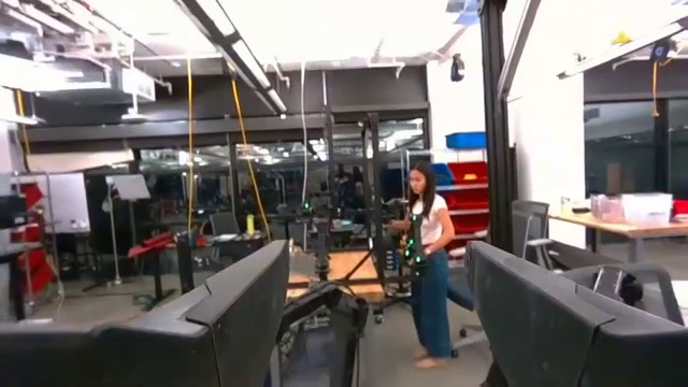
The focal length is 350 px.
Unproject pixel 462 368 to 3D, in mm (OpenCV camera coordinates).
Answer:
(910, 1345, 2720)

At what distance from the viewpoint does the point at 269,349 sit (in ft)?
0.29

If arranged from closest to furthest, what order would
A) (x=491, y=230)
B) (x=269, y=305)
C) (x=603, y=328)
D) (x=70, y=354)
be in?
(x=70, y=354) → (x=603, y=328) → (x=269, y=305) → (x=491, y=230)

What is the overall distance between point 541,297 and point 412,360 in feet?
10.32

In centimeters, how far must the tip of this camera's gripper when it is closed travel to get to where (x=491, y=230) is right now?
69.0

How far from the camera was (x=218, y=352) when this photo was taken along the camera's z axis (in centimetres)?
6.0

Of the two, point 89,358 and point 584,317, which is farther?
point 584,317

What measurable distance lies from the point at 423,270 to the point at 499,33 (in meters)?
2.07

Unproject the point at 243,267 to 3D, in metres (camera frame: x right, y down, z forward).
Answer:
(-0.025, 0.017, 0.082)

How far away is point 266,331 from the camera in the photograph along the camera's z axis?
8.4 centimetres

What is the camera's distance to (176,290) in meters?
4.63

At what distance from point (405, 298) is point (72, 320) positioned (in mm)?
3725

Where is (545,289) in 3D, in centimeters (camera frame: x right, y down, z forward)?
(4.1, 1.9, 7.2)

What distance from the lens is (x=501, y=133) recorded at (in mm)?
726

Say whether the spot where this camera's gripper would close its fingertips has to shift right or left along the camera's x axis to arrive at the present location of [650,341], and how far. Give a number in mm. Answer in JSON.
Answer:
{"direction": "right", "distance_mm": 34}

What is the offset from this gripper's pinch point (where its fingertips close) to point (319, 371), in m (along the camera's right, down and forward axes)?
(-0.195, 1.166, 2.247)

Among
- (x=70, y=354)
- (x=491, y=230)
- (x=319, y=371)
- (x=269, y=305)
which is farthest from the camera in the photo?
(x=319, y=371)

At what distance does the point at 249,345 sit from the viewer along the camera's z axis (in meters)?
0.07

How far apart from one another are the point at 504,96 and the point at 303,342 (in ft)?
8.37

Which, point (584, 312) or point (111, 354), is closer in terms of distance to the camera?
point (111, 354)

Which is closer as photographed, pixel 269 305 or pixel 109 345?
pixel 109 345

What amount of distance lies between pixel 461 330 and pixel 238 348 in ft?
11.80

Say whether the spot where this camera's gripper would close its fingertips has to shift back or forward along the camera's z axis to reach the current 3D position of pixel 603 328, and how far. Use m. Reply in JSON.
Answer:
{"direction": "back", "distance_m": 0.052}

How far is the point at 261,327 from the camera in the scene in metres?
0.08

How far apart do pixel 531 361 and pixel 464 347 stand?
3354 millimetres

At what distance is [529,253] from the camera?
3778mm

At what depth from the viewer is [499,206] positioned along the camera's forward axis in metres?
0.72
